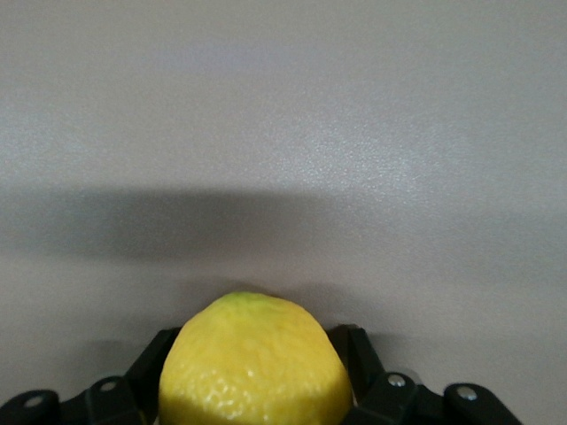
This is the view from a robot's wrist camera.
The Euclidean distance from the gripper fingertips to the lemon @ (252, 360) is 59 millimeters.
